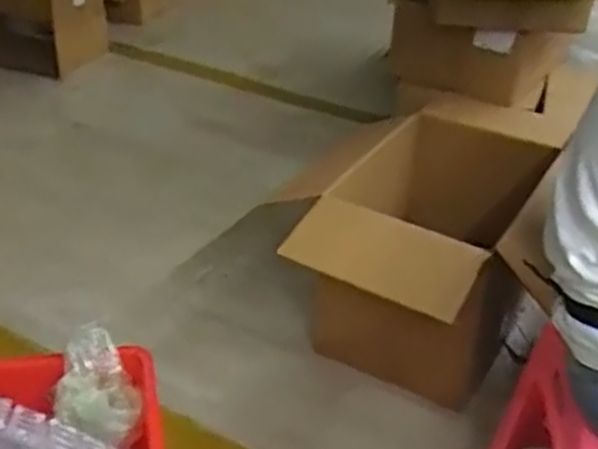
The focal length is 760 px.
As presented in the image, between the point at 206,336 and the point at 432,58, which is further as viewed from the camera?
the point at 432,58

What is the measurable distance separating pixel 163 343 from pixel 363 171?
61.2 cm

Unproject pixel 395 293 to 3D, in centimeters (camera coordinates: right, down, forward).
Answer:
(16.8, 11.9, 132.0)

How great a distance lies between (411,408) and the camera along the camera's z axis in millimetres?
1559

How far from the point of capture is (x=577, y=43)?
2030mm

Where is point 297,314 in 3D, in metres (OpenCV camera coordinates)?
(-0.004, 0.204, 1.721)

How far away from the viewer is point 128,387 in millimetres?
1168

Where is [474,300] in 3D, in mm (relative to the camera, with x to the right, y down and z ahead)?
(341, 147, 1473)

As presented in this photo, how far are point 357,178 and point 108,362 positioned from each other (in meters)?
0.68

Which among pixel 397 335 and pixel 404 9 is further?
pixel 404 9

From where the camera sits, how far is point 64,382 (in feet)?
3.71

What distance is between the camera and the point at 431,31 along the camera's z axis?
6.370ft

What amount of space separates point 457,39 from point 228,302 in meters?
0.86

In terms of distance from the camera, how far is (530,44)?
1806 millimetres

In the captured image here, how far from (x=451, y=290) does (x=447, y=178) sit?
0.48m

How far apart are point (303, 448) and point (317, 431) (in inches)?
1.73

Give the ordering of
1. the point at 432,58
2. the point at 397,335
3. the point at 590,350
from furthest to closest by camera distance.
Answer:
the point at 432,58
the point at 397,335
the point at 590,350

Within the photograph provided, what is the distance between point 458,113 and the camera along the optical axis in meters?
1.94

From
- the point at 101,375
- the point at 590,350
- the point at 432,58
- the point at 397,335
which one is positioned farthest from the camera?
the point at 432,58

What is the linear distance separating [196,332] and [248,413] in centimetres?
26.1

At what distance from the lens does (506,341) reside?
1.80 metres

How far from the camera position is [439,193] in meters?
1.72

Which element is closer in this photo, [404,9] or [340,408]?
[340,408]
